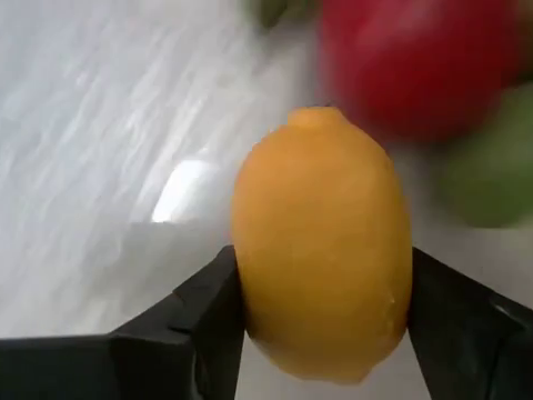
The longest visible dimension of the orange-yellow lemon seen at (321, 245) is seven centimetres.
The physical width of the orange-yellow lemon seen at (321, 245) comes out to four centimetres.
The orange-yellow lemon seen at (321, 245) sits eight centimetres from the camera.
